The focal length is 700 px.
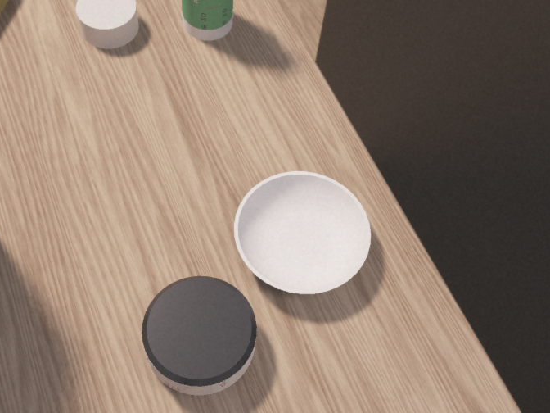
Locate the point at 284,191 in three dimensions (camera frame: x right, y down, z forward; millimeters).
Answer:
(8, -13, 597)

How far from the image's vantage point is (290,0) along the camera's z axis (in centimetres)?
174.7

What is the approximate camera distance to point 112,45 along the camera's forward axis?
2.208 feet

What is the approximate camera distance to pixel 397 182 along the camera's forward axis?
1344mm

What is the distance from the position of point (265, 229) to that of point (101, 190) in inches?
5.77

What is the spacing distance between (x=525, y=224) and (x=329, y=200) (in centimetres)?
50.9

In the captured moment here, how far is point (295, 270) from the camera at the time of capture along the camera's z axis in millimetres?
574

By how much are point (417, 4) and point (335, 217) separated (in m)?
0.599

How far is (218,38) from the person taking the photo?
2.273 ft

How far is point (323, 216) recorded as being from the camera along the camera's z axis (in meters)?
0.599

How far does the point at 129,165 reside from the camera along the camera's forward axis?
24.19 inches

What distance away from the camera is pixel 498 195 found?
104.0cm

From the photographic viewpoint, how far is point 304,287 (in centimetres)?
55.5

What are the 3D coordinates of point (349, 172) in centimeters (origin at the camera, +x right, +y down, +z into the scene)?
(6.6, -3.0, 62.8)

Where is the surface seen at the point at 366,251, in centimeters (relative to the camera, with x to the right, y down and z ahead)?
(7.3, 3.6, 56.2)

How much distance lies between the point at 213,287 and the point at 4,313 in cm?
16.7
